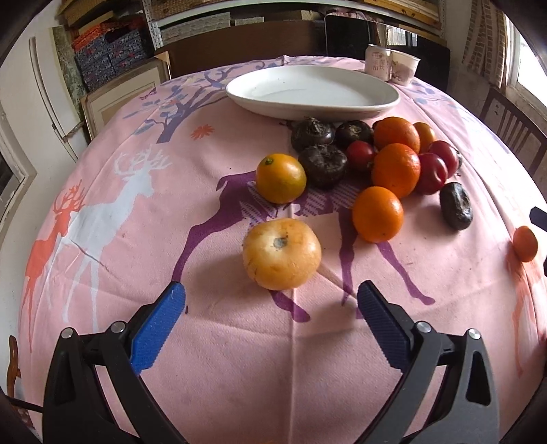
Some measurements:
| width of the pale yellow-orange fruit at 282,250 in scene | 4.2 cm. |
| distance from the dark wrinkled fruit at 323,162 to the white plate at 291,93 | 21.0 cm. |
| the white plate depth value | 29.1 cm. |
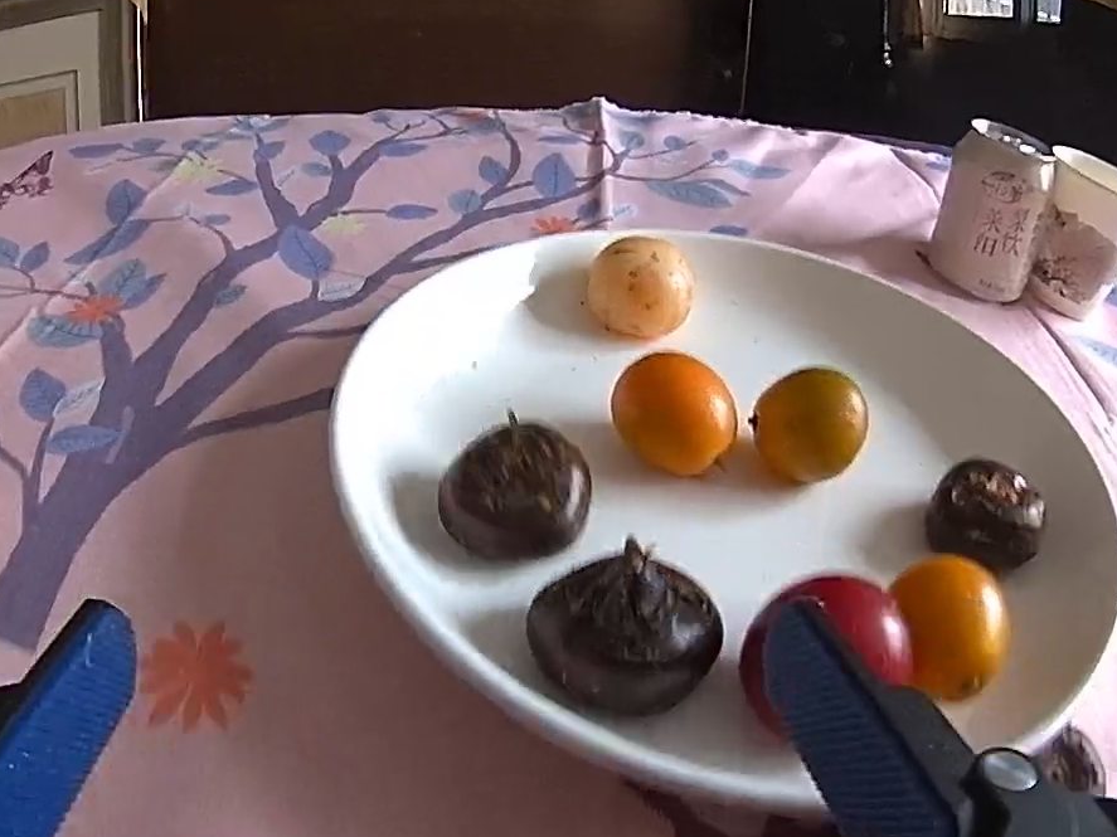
| width of the orange at 671,409 in scene | 3.9 cm. |
| distance from the orange at 671,409 to the red fruit at 860,608 | 9.1 cm. |
| the orange at 671,409 depth value | 22.3 cm. |
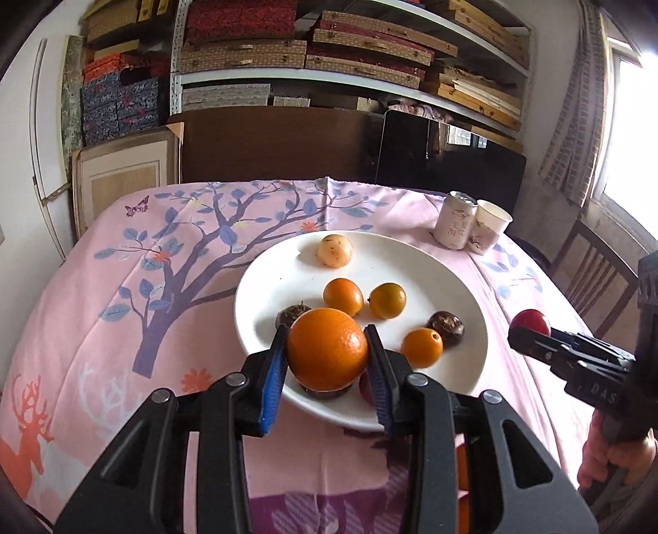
| distance from the red fruit at 533,319 to the white plate at 286,275 | 25.2 cm. |
| the white plate depth value | 28.9 cm. |
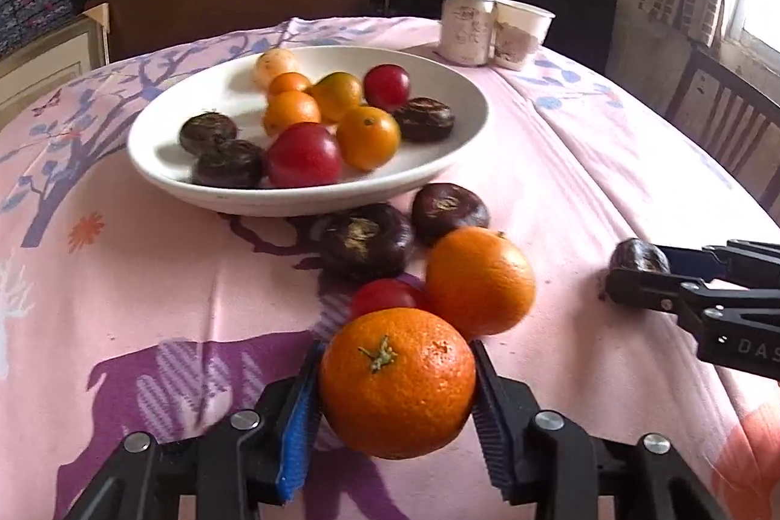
| distance from the small red tomato at 304,156 to the orange at 399,372 | 11.9 cm. |
| the small red tomato at 304,156 depth value | 16.9 cm. |
